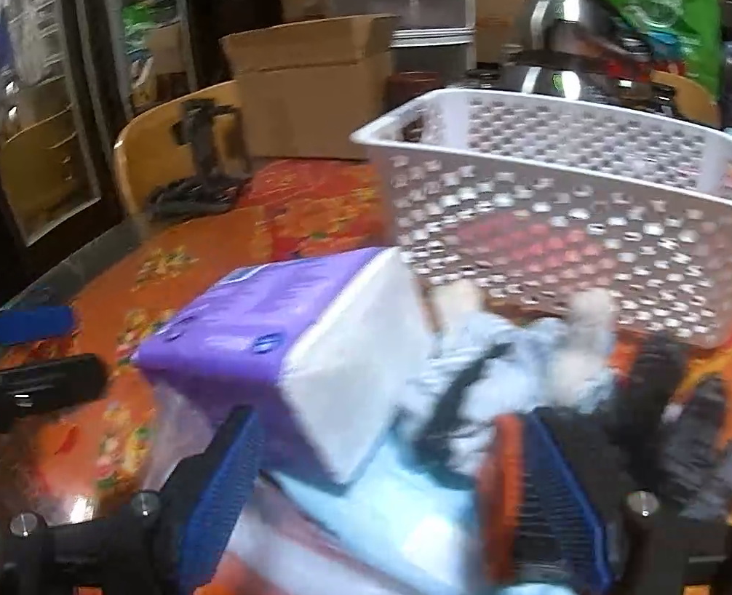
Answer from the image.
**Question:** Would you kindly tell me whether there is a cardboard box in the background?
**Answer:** Yes, there is.

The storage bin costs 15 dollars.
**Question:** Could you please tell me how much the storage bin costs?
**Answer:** 15 dollars

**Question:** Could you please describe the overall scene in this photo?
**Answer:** A cluttered table with a red and orange floral covering holds a purple and white package, a white plastic basket and some crumpled light blue material. Gripper jaws with blue pads reach in from the bottom of the view. Behind the table are a cardboard box, wooden chairs and glass-paned doors.

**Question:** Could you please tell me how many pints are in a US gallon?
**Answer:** There are eight pints in a US gallon.

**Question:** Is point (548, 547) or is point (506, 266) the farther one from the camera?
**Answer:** point (506, 266)

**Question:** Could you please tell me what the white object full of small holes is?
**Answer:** It is a plastic basket.

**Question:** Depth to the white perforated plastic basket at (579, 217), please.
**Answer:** 23.6 cm

